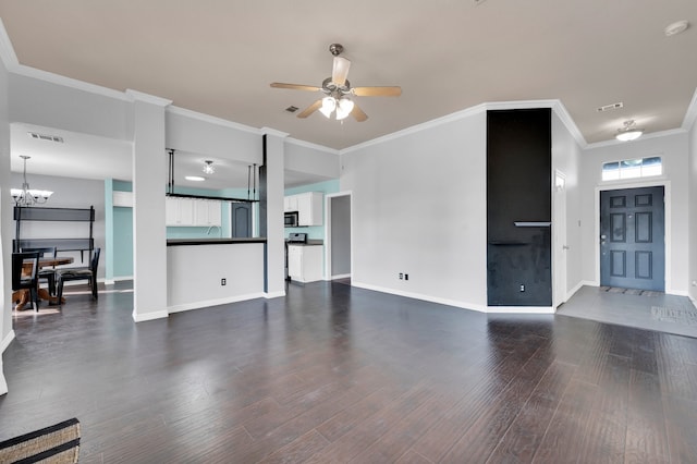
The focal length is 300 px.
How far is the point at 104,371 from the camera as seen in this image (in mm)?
2477

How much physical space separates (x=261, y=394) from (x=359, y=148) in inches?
193

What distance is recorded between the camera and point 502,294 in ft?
13.6

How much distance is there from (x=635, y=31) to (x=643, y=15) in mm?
209

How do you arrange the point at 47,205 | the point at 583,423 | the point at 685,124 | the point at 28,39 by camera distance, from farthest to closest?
the point at 47,205 > the point at 685,124 > the point at 28,39 > the point at 583,423

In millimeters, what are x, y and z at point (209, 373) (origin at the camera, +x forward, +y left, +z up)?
(2461, 1149, -1168)

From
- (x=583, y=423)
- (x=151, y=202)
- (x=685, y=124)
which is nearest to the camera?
(x=583, y=423)

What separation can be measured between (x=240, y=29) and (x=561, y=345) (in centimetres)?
426

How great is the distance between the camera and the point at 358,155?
6.08 m

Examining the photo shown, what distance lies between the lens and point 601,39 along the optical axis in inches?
106

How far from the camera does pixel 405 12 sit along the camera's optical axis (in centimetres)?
237

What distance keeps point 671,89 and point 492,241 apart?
8.98 feet

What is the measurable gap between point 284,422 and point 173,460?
1.95 ft

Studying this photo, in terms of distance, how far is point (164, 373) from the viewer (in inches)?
96.9

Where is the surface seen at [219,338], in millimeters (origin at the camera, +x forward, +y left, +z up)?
(3248, 1410, -1160)

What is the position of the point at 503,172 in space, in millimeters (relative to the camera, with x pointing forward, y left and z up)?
(4160, -2172, 831)

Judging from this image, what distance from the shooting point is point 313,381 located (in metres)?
2.32

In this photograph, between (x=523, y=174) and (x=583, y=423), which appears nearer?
(x=583, y=423)

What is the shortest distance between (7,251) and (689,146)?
9.28 m

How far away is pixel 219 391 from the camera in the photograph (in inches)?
85.7

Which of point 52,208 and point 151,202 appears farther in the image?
point 52,208

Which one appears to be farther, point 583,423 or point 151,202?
point 151,202

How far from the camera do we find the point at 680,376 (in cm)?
236
